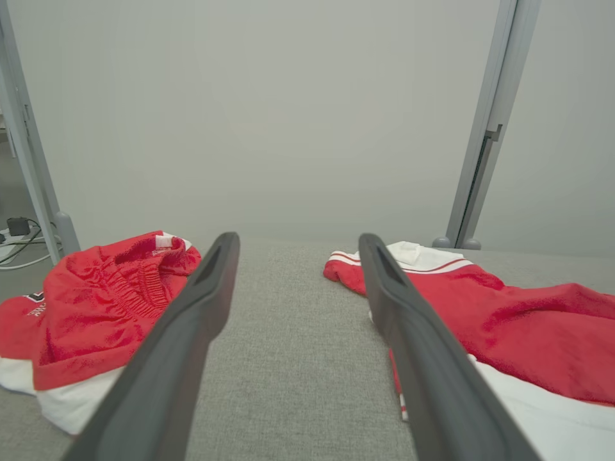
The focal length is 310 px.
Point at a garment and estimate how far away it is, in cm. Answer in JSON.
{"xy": [54, 344], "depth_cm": 21.1}
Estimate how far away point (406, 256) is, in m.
0.37
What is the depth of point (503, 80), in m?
0.59
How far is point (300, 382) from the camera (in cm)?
23.2
